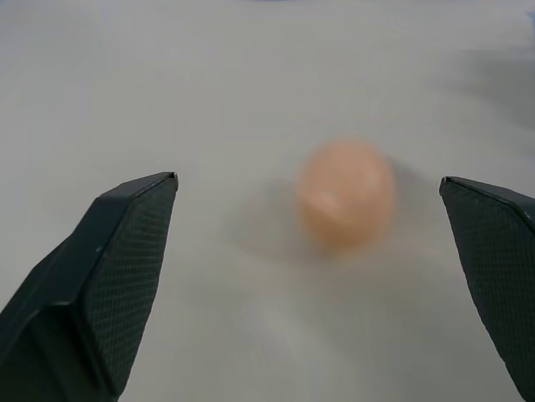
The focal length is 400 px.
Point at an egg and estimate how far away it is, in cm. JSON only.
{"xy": [345, 193], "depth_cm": 15.1}
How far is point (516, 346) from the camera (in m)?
0.07
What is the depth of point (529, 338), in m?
0.07
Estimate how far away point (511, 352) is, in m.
0.07
